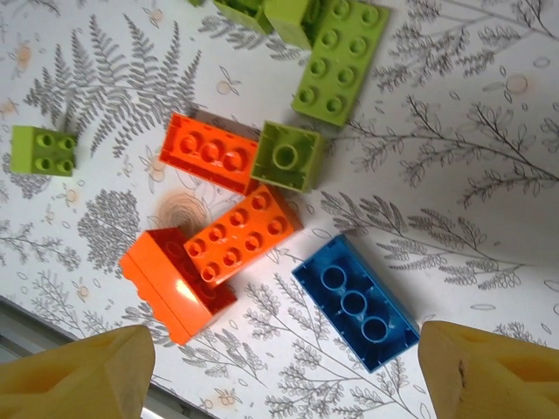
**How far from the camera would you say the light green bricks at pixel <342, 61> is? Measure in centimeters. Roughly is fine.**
I'd estimate 18 centimeters.

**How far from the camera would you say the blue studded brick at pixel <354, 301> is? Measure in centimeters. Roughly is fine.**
I'd estimate 17 centimeters.

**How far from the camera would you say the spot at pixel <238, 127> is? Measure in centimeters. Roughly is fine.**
I'd estimate 21 centimeters.

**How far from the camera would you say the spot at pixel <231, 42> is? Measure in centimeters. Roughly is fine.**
I'd estimate 21 centimeters.

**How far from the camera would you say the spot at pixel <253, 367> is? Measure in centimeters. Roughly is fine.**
I'd estimate 21 centimeters.

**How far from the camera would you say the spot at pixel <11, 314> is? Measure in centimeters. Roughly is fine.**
I'd estimate 28 centimeters.

